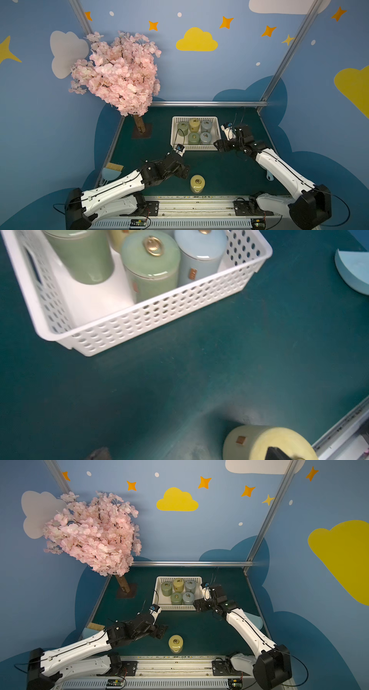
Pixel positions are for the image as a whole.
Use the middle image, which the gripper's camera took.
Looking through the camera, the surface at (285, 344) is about 304 mm away.
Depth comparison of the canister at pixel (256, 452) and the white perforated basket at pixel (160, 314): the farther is the white perforated basket.
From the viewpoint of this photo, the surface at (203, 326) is 295 mm away.
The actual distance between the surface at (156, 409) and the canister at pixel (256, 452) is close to 141 mm.
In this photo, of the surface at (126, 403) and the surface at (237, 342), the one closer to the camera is the surface at (126, 403).
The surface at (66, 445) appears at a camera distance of 207 mm.
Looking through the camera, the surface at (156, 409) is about 236 mm away.
